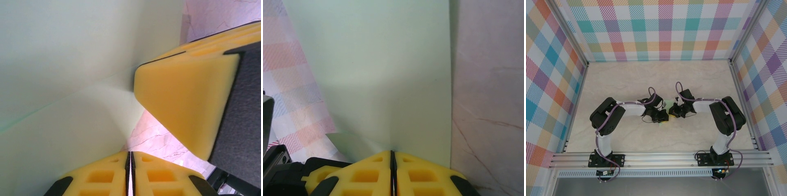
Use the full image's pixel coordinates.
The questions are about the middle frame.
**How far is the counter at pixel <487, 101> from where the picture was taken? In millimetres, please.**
The depth is 49 mm.

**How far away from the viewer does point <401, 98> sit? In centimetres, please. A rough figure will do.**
The camera is 7 cm from point <401, 98>.

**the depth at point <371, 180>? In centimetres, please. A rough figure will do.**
7 cm or so.

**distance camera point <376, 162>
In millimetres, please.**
I'd say 75 mm.

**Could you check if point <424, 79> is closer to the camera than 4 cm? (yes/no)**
No

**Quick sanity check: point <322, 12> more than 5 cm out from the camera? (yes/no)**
Yes

